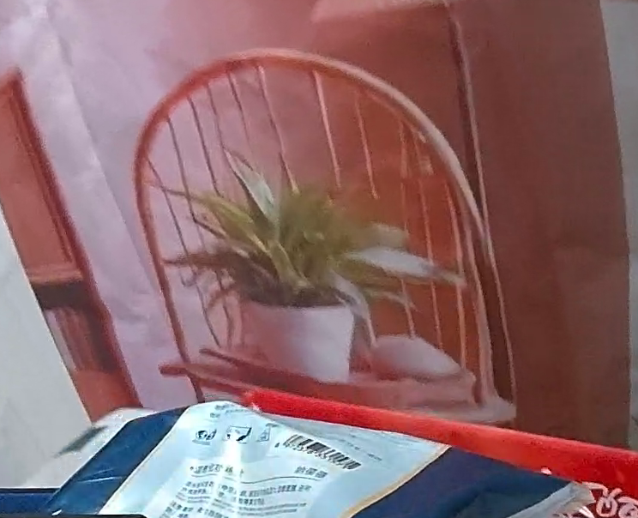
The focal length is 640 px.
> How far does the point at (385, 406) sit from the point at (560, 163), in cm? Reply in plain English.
Just about 31.3 centimetres.
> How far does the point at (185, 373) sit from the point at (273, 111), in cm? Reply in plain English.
Just about 38.8 centimetres.
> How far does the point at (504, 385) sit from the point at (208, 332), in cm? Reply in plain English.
Just about 35.2 centimetres.
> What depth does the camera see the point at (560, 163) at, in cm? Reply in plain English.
I'd say 44.2 centimetres.
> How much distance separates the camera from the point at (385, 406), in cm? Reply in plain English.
The point at (385, 406) sits about 63.4 centimetres away.
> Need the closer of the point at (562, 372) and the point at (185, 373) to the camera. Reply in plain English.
The point at (562, 372) is nearer the lens.
